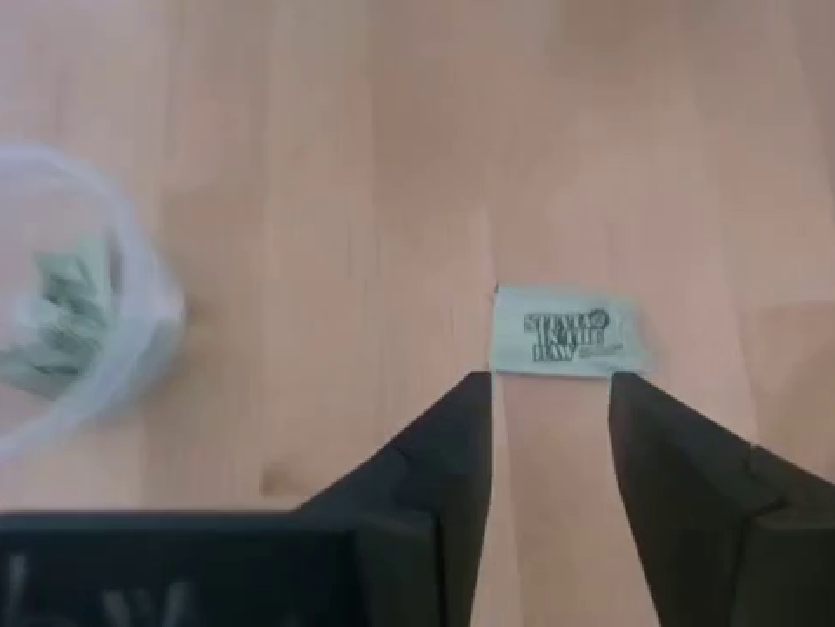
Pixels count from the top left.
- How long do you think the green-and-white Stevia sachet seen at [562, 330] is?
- 0.056 meters
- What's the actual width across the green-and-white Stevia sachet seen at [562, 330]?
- 0.034 meters
